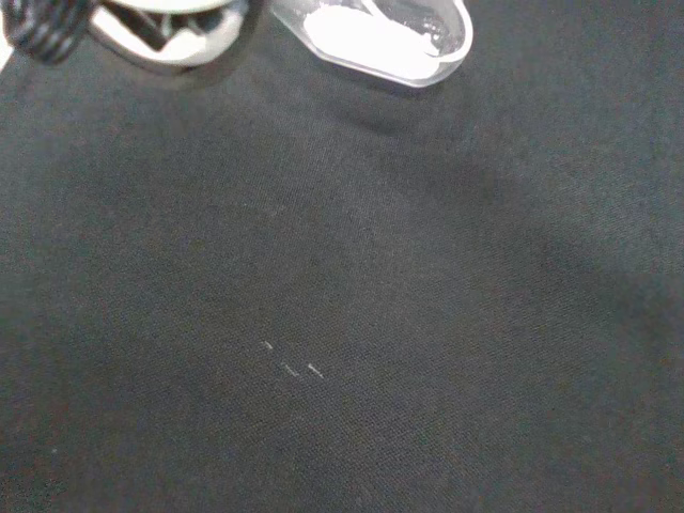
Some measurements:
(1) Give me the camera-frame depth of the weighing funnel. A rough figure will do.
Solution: 0.22 m
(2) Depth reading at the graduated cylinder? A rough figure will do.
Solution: Not in this picture
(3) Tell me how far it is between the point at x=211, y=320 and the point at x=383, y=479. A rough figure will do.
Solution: 0.06 m
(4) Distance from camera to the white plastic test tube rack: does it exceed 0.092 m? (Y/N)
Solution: Not in this picture
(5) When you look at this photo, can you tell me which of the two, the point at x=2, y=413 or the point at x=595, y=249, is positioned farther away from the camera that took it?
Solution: The point at x=595, y=249
